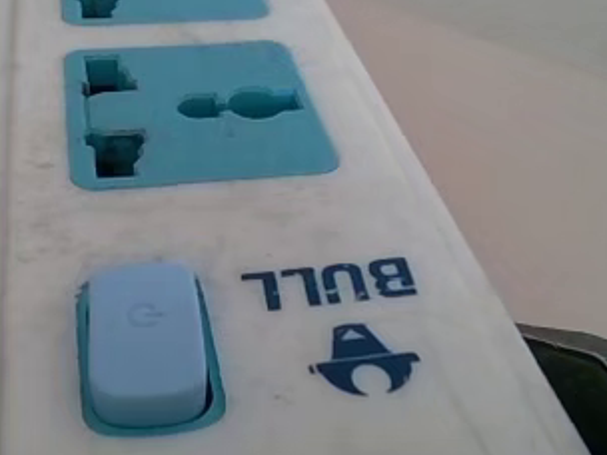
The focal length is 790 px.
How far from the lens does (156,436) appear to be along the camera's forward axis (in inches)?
2.49

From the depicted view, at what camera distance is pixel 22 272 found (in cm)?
7.4

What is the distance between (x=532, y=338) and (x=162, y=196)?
41 mm

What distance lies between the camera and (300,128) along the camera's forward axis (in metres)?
0.097

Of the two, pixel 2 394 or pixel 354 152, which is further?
pixel 354 152

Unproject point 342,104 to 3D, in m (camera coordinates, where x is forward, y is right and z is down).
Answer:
(0.102, 0.005, -0.015)

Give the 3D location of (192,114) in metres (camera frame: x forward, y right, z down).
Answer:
(0.102, -0.014, -0.015)

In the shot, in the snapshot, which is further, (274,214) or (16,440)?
(274,214)

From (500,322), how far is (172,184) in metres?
0.037

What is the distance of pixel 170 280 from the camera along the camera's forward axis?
0.234 feet

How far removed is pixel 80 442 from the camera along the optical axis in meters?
0.062

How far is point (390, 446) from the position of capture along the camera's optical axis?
65 millimetres

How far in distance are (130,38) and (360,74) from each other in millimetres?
32

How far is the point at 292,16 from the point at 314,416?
7.0 cm

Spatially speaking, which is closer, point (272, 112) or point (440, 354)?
point (440, 354)

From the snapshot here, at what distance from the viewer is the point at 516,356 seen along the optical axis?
0.242 feet

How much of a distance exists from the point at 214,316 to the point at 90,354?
13mm

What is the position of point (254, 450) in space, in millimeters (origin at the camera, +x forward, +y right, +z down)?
(64, -4, 18)

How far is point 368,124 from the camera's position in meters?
0.099

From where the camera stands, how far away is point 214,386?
0.221ft

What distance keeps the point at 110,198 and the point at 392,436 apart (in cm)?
3.9
